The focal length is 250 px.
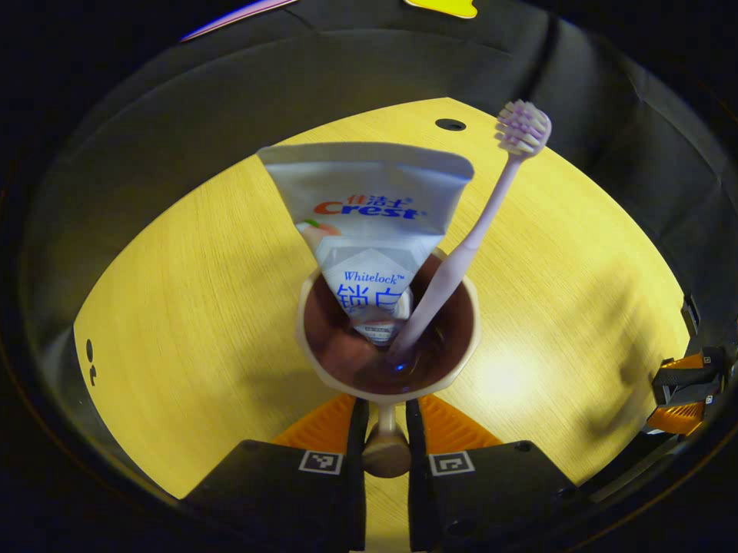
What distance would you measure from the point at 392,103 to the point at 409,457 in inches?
20.66

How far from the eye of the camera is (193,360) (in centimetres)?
20.4

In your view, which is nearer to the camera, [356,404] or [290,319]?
[356,404]

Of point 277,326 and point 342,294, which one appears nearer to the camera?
point 342,294

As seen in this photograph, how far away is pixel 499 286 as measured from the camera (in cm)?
21.5

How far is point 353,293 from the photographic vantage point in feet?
0.289

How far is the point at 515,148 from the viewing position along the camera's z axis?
8.3 centimetres

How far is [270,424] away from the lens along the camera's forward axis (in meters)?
0.177

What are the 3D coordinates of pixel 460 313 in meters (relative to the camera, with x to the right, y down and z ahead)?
(0.043, 0.020, 0.108)

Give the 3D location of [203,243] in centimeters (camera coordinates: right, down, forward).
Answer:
(-21.4, -5.0, 26.3)

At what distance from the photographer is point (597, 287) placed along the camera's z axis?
0.201 m

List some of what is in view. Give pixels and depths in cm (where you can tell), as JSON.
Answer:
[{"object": "beige cup", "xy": [384, 388]}, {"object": "pale pink toothbrush", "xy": [471, 238], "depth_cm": 9.6}, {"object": "white toothpaste tube", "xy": [367, 207], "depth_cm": 6.1}]

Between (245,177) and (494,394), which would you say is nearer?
(494,394)

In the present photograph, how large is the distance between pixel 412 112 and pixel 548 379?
49.9cm

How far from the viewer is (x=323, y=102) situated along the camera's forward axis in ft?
0.916

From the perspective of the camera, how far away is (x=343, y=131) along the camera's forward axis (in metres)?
0.330

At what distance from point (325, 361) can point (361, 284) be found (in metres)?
0.044

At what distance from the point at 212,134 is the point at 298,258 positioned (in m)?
0.243
